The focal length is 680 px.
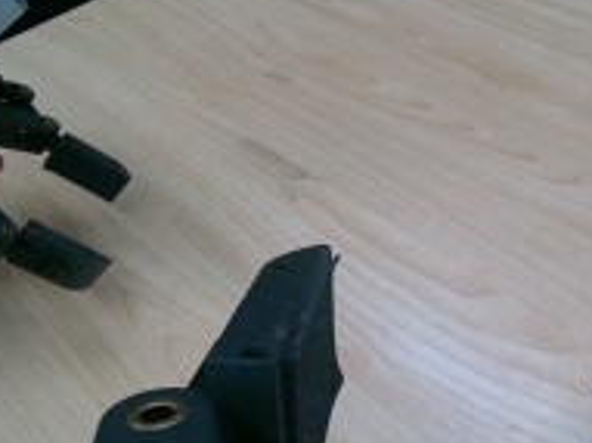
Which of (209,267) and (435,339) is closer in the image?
(435,339)

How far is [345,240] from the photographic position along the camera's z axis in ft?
1.22

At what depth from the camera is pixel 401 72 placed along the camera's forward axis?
478mm

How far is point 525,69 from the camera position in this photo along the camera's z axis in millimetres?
456

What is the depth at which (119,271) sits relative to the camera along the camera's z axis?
390mm

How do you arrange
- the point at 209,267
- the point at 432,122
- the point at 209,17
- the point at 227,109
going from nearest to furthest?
the point at 209,267
the point at 432,122
the point at 227,109
the point at 209,17

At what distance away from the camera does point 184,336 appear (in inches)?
13.71

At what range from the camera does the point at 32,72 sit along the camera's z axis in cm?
56.4

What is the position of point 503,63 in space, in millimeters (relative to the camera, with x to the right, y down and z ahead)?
(146, -111, 464)

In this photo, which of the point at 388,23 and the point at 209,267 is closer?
the point at 209,267

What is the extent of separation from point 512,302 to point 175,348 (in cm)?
16.8

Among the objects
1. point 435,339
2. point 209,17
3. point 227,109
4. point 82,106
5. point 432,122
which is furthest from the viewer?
point 209,17

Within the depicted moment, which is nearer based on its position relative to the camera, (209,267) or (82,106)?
(209,267)

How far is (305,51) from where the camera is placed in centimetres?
52.1

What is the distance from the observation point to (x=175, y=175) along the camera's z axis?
1.454ft

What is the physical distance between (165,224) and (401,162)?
0.471ft

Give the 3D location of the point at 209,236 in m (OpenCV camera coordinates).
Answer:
(-0.047, 0.010, 0.397)

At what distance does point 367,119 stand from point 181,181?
12.5 centimetres

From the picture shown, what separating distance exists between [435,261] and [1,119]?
226 mm

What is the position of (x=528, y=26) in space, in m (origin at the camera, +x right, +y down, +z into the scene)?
(0.173, -0.146, 0.492)

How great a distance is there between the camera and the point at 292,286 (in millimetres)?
92

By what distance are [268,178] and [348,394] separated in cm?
16.5

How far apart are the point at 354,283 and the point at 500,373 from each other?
0.299 ft
